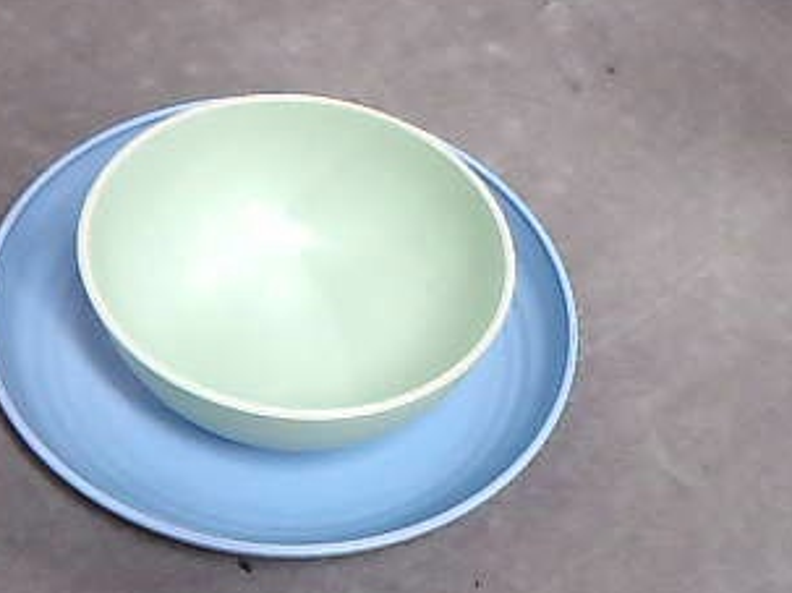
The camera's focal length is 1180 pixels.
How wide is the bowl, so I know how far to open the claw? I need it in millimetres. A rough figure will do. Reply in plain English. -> Edge to edge, the bowl spans 136mm.
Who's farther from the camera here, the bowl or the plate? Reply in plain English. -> Measured from the camera, the farther of the bowl and the plate is the bowl.
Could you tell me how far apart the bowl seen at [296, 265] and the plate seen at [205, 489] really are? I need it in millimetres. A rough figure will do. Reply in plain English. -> The distance separating the bowl seen at [296, 265] and the plate seen at [205, 489] is roughly 101mm.
